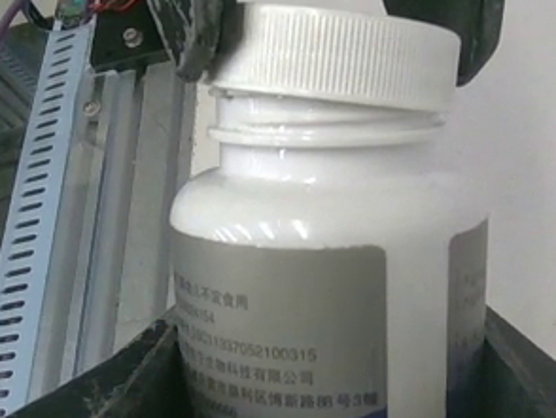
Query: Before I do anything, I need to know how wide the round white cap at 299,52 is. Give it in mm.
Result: 11 mm.
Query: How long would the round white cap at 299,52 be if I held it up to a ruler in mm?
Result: 33 mm.
